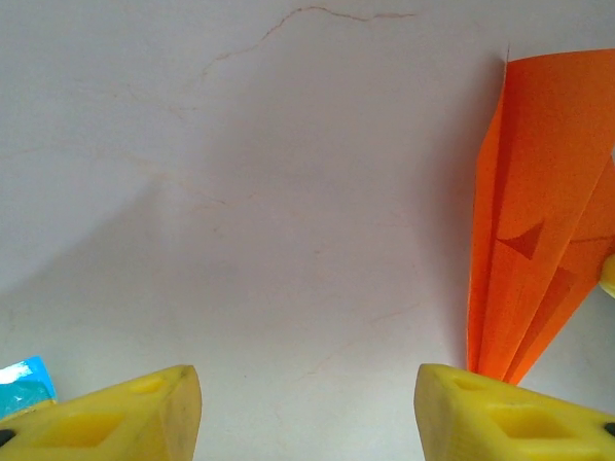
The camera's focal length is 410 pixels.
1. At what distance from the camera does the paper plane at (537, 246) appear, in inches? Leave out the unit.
7.6
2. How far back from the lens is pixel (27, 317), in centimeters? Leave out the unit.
16.8
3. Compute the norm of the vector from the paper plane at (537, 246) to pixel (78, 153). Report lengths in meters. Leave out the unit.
0.218
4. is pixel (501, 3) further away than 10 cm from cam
Yes.
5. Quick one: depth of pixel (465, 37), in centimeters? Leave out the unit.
23.9
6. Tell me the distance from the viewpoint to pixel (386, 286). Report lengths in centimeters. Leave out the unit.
20.8
